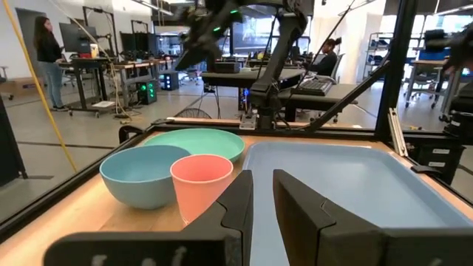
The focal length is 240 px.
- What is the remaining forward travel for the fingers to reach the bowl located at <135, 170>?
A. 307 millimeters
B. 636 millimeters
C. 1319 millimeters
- A
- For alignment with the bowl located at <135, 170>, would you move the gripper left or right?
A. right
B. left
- B
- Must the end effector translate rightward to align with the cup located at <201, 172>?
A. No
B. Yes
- A
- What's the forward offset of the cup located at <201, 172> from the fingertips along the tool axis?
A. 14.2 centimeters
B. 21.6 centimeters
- B
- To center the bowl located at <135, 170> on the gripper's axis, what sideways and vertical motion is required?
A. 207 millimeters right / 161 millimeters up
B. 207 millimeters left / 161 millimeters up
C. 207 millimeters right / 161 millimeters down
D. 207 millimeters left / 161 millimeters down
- D
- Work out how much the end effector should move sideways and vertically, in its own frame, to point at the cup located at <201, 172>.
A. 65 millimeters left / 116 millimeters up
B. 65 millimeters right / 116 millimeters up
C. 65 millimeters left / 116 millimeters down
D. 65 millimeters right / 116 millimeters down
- C
